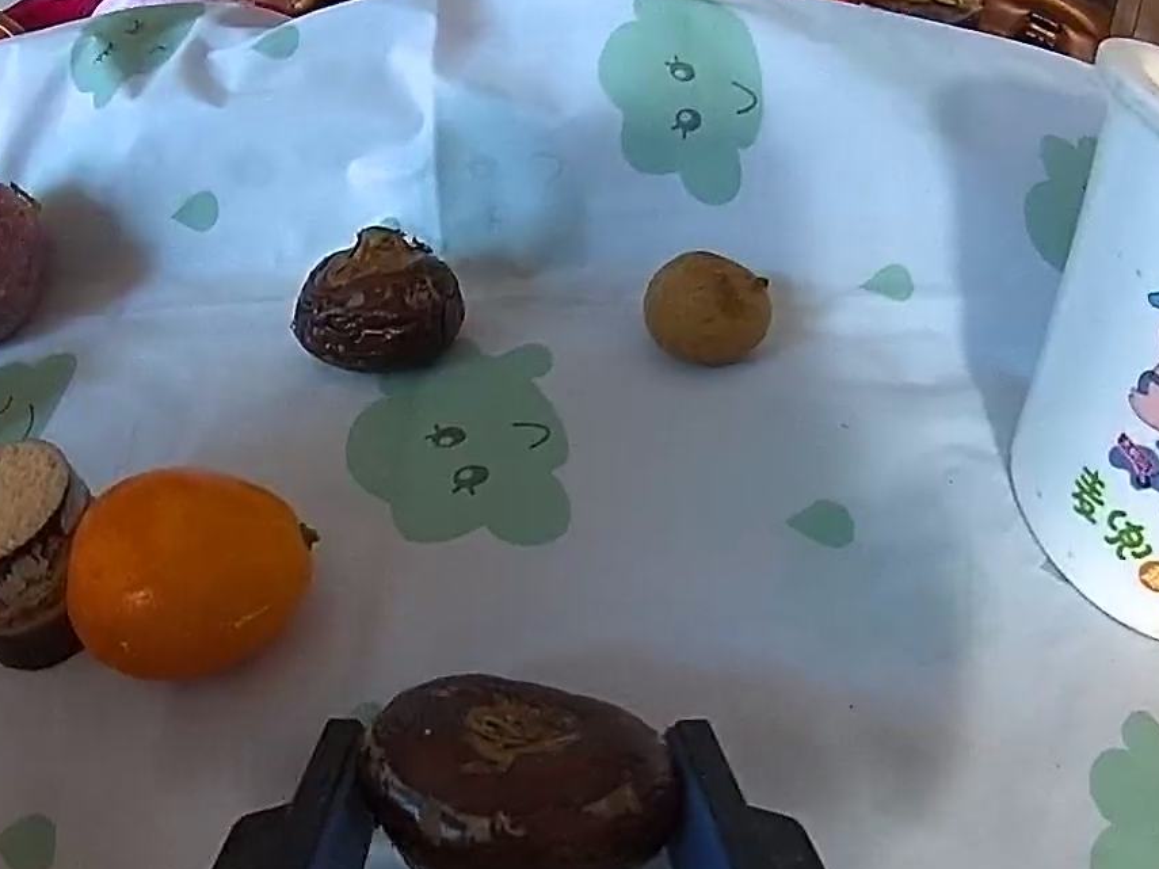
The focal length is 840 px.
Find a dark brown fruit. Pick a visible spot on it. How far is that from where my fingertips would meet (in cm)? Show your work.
Where the fingertips would meet: pixel (520, 759), depth ≈ 12.9 cm
Dark brown fruit: pixel (513, 792), depth ≈ 9.6 cm
Ahead = object depth - fingertip depth = 9.6 - 12.9 = -3.3 cm
Right of the fingertips ≈ -0.1 cm
Down from the fingertips ≈ -0.5 cm
Total distance = √(ahead² + right² + down²) = √((-3.3)² + (-0.1)² + (-0.5)²) = 3.3 cm
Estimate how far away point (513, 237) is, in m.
0.208
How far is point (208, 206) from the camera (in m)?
0.212
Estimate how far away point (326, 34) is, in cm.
20.1
